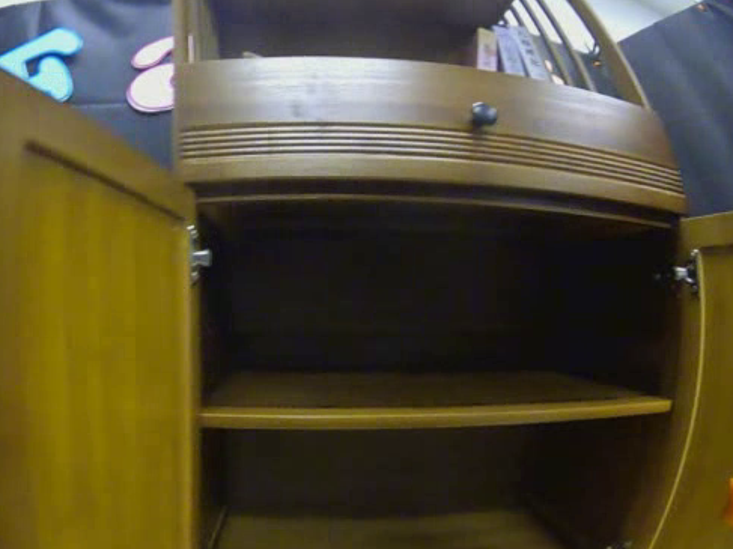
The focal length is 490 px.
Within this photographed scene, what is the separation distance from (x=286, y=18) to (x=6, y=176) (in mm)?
801

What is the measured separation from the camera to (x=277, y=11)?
75.2 centimetres

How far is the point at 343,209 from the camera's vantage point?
455mm

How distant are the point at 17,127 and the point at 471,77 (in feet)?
1.342

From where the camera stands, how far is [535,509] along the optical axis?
0.694 meters

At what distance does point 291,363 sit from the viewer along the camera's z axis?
69.8cm

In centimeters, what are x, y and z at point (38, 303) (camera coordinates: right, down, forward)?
(-13.0, 0.9, 16.0)

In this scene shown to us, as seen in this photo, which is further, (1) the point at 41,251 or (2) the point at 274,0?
(2) the point at 274,0

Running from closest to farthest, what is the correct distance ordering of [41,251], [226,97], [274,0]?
1. [41,251]
2. [226,97]
3. [274,0]

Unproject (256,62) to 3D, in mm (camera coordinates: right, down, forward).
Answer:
(-80, -226, 403)

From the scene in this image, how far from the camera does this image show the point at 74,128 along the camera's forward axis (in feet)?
0.626

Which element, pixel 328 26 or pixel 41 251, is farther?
pixel 328 26

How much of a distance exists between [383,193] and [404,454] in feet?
1.724

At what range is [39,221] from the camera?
16.2 centimetres

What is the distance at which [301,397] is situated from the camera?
46.1cm

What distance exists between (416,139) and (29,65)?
0.830m

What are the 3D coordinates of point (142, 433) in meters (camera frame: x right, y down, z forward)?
(-0.140, 0.116, 0.267)

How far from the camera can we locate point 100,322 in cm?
21.6

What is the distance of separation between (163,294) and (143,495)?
161 millimetres

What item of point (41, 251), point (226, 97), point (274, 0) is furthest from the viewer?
point (274, 0)

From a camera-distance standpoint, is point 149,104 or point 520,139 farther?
point 149,104

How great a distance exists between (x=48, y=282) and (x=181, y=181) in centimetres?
20.3

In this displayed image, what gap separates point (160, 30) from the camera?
2.721 feet
